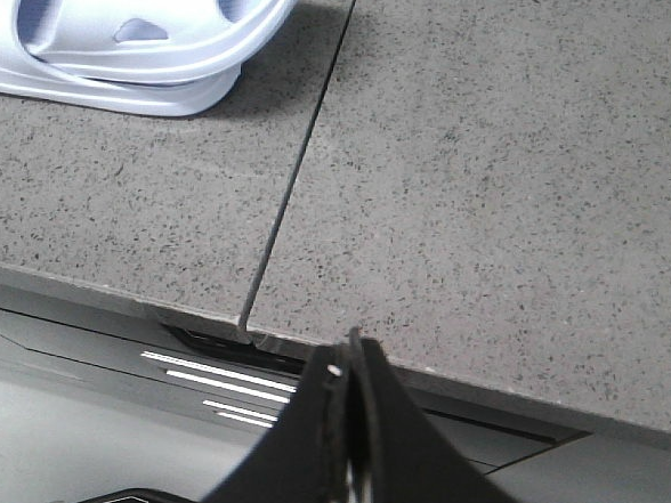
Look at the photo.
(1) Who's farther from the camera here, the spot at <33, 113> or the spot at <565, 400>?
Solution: the spot at <33, 113>
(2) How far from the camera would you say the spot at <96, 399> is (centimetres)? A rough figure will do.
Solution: 115cm
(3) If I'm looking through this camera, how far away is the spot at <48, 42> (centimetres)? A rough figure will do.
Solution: 31cm
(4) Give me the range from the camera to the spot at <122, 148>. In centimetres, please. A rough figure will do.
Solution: 34cm
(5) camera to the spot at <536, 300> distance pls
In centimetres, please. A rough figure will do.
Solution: 29cm
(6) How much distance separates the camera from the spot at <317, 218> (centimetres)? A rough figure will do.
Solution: 32cm
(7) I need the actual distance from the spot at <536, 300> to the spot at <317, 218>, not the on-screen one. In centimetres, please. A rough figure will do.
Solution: 12cm
